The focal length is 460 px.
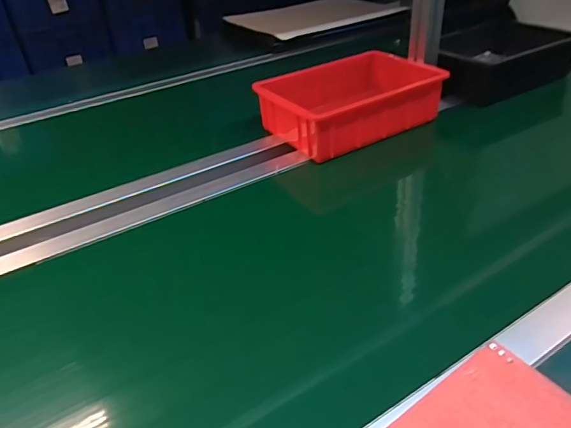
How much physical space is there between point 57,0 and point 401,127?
2.028 m

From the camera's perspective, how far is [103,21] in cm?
229.7

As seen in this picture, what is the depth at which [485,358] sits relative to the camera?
0.402m

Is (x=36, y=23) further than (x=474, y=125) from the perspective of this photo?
Yes

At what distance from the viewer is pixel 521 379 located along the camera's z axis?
1.253ft

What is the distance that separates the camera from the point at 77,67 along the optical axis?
91.08 inches

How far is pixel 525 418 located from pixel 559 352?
0.084 meters

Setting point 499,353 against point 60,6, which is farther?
point 60,6

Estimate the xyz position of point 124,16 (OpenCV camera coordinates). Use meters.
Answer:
(-0.812, -0.999, 2.321)

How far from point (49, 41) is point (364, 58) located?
6.105ft

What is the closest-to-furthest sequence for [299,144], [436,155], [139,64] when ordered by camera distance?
[299,144], [436,155], [139,64]

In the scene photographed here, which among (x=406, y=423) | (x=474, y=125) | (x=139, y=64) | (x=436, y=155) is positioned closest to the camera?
(x=406, y=423)

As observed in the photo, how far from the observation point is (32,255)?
0.593 m

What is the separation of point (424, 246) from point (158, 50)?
176.4 centimetres

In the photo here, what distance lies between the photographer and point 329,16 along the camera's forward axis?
4.766 feet

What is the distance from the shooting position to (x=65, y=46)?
7.391 ft

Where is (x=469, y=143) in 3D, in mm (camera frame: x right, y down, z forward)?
(500, -192, 1252)

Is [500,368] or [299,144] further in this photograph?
[299,144]

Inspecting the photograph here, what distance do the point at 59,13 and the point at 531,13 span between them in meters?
2.013

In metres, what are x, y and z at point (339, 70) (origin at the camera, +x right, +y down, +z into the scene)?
(0.111, -0.294, 0.940)

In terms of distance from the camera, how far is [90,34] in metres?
2.291

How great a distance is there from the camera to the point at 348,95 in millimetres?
1000
